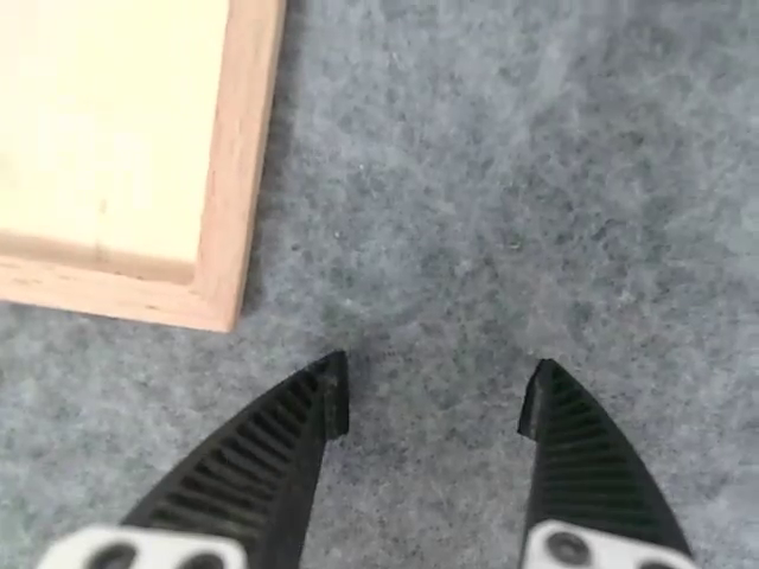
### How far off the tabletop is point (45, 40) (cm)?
0.0 cm.

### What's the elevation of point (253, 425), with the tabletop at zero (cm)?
2.8 cm.

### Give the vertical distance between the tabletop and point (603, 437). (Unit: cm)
3.1 cm.

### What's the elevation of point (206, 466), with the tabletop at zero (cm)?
3.7 cm.

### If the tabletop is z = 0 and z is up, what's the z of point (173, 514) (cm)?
4.7 cm.

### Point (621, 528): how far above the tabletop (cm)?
5.1 cm.

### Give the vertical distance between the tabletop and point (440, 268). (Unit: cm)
0.0 cm.

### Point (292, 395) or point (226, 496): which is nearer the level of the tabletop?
Point (292, 395).

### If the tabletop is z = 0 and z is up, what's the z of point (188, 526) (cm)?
5.0 cm.

